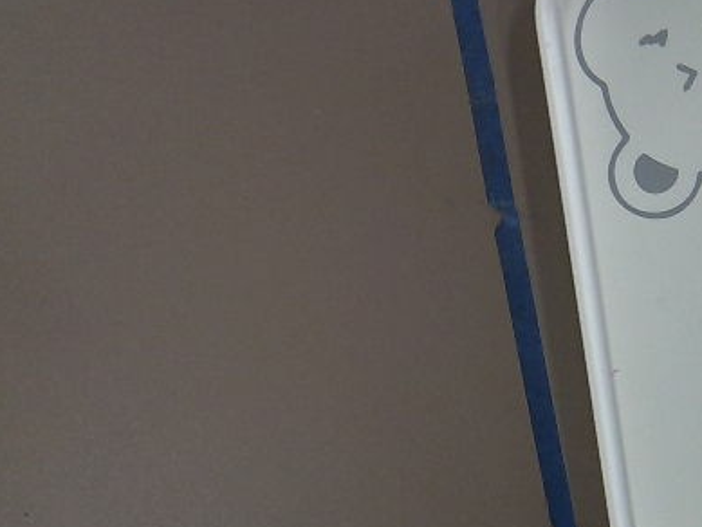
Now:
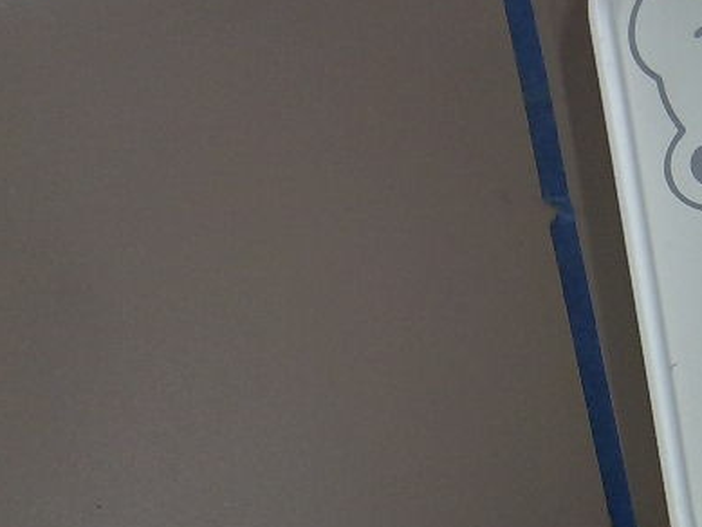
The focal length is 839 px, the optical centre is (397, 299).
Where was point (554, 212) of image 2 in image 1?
[499, 216]
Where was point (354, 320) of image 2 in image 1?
[296, 323]
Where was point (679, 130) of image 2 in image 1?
[623, 137]
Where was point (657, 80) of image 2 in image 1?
[602, 86]
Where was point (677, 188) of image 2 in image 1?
[621, 195]
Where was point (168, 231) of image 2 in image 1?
[103, 229]
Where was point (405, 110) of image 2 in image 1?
[350, 110]
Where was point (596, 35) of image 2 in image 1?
[542, 39]
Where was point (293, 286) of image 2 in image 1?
[233, 287]
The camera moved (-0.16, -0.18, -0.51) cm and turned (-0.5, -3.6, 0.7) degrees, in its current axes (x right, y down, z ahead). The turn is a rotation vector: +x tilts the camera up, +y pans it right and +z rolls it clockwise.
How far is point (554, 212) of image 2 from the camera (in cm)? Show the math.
Match in image 1: (499, 216)
Lens distortion: small
Corrected for the turn = (499, 216) rotated by (0.5, 3.6, -0.7) degrees = (552, 206)
Shift in y = 206 - 212 = -6 px, too small to triangulate
Estimated depth ≈ 32.4 cm
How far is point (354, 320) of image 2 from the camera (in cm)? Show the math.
Match in image 1: (296, 323)
Lens distortion: small
Corrected for the turn = (296, 323) rotated by (0.5, 3.6, -0.7) degrees = (349, 316)
Shift in x = 349 - 354 = -5 px, too small to triangulate
Estimated depth ≈ 33.8 cm
